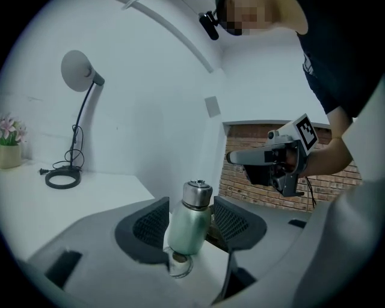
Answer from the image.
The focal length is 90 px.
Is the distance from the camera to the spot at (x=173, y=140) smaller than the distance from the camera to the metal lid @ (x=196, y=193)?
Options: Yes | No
No
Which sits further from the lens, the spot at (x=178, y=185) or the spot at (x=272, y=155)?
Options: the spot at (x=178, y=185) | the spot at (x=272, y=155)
the spot at (x=178, y=185)
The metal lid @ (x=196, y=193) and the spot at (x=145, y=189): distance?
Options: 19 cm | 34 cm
34 cm
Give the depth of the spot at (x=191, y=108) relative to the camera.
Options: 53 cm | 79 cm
79 cm
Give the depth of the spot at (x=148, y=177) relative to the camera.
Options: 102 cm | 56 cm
56 cm
